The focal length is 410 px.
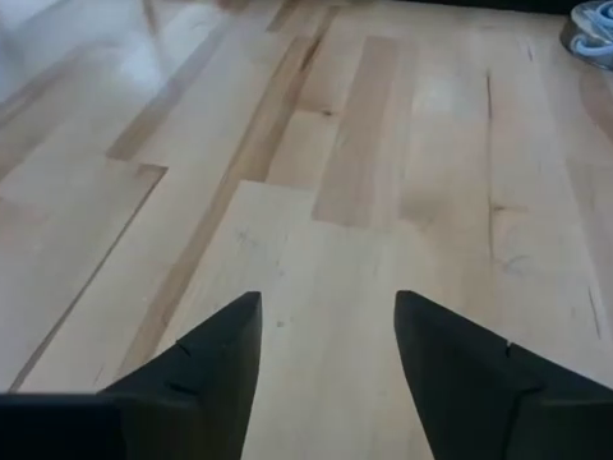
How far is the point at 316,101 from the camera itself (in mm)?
281

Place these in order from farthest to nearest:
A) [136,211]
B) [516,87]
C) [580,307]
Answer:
[516,87]
[136,211]
[580,307]

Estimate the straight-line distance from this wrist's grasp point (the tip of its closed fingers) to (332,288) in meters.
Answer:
0.073

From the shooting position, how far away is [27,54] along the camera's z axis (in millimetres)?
325

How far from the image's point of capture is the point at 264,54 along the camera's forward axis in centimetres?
32.5

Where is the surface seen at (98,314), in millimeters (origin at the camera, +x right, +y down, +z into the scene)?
(-88, 36, 171)

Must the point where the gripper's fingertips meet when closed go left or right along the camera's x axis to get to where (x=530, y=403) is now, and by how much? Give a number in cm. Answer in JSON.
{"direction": "right", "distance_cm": 2.4}

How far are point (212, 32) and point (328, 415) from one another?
12.73 inches

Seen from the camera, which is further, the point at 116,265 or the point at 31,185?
the point at 31,185

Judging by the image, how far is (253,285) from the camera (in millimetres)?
182

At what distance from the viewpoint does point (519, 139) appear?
0.255m

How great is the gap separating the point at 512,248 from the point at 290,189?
0.113 m

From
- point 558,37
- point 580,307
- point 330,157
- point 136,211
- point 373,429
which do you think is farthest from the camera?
point 558,37

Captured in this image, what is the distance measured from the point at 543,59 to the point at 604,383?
0.261m

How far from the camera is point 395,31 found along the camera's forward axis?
1.158 ft

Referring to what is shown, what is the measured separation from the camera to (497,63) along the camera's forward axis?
318mm

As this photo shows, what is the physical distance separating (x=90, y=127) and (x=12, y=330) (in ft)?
0.472

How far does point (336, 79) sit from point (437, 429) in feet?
0.861

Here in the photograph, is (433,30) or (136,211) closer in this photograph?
(136,211)

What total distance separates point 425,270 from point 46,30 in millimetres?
382

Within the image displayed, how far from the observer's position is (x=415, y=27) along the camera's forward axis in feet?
1.177

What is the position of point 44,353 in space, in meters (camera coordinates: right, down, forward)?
(-0.105, 0.049, 0.159)

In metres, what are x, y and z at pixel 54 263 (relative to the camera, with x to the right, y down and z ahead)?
(-0.118, 0.016, 0.189)

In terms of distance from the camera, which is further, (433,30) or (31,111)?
(433,30)

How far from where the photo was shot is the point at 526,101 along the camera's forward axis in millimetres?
283

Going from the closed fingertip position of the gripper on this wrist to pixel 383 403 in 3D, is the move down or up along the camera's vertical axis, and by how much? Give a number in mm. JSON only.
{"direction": "down", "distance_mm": 43}

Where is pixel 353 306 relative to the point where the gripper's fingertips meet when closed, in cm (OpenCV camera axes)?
(1.3, 1.2, 6.7)
